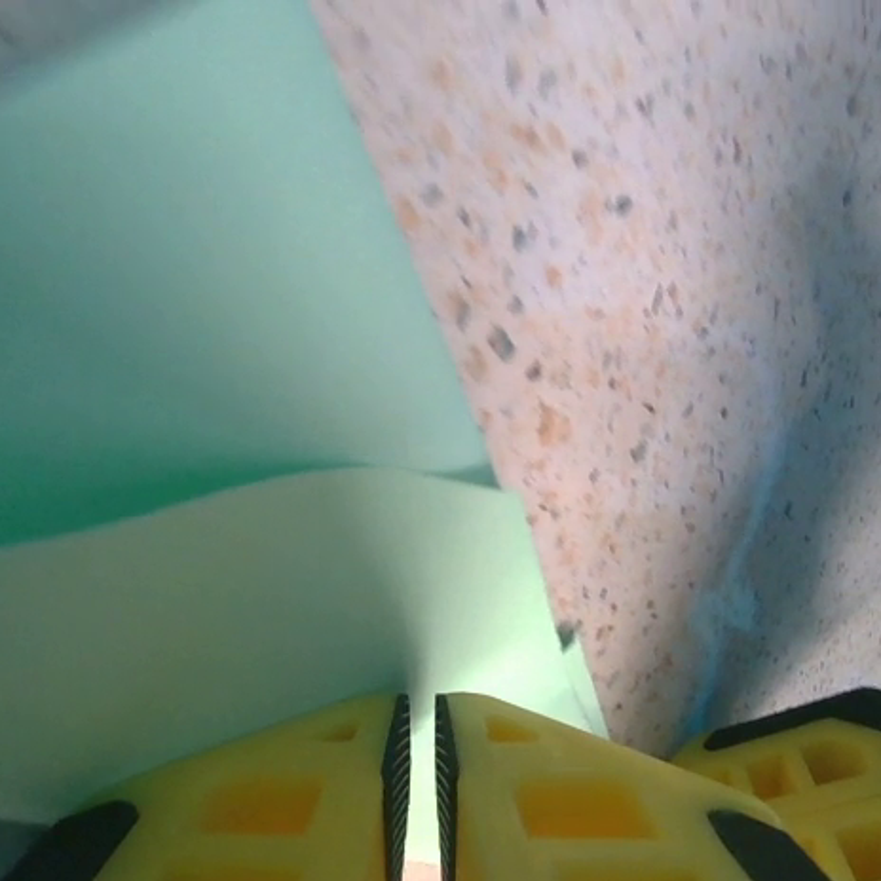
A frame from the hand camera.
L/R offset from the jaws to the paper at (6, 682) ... left: 34mm
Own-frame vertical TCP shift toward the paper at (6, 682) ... up
